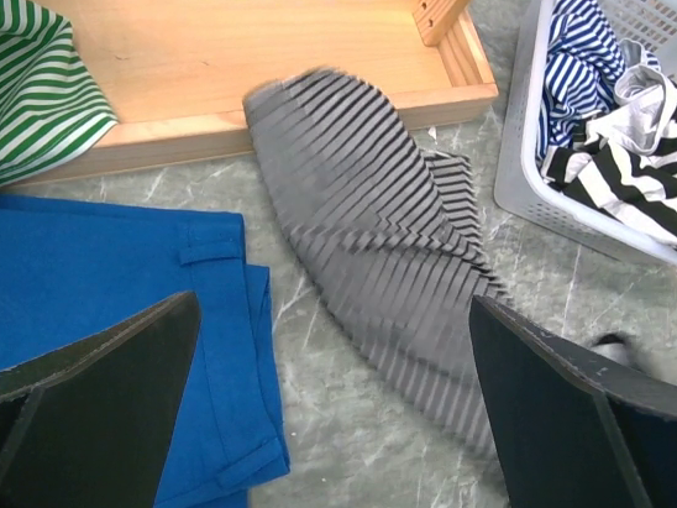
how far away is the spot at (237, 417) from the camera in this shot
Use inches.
I'd estimate 14.1 inches.
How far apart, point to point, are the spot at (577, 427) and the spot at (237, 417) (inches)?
Just about 12.4 inches.
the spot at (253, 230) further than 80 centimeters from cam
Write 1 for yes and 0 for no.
0
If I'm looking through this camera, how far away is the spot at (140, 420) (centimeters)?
The depth is 11.1 centimeters.
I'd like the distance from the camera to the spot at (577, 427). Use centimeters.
I'd estimate 7.7 centimeters.
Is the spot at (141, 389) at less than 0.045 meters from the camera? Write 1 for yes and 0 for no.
0
